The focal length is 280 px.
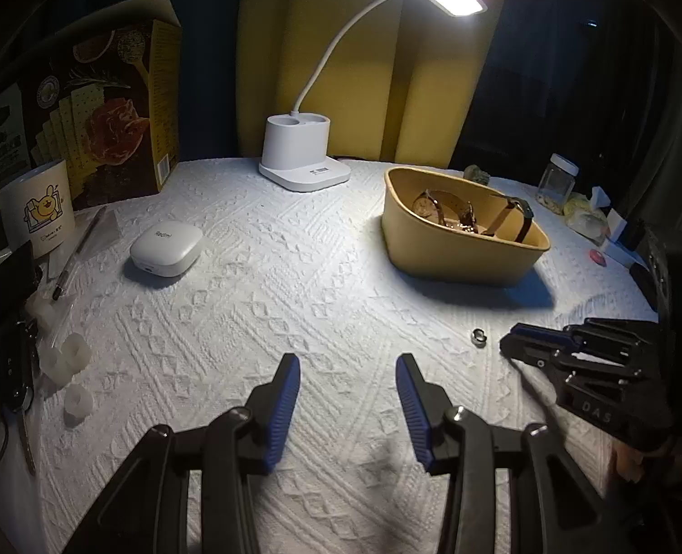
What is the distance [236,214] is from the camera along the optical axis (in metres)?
0.258

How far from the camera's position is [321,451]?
0.120 m

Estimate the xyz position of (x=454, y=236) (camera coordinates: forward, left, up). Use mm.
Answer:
(188, -82, 30)

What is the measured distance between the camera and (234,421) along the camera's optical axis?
0.230ft

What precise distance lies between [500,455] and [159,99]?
395 millimetres

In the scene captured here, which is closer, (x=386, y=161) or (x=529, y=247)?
(x=529, y=247)

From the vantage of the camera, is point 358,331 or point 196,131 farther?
point 196,131

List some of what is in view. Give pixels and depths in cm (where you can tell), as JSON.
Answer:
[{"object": "glass jar", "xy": [556, 184]}, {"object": "cracker box", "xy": [91, 116]}, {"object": "white earbud case", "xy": [166, 248], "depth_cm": 17.7}, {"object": "mug", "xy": [37, 216]}]

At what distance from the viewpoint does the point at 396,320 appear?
19.1cm

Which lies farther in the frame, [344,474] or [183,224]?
[183,224]

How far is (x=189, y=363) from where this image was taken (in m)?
0.141

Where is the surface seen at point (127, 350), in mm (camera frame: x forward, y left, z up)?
(135, 137, -45)

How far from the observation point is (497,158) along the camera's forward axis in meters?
0.512

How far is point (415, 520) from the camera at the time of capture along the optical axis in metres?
0.095

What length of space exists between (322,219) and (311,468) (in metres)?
0.219

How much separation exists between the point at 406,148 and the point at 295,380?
0.435 m

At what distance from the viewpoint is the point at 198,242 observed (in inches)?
7.63

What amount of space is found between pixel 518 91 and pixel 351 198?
0.500 meters
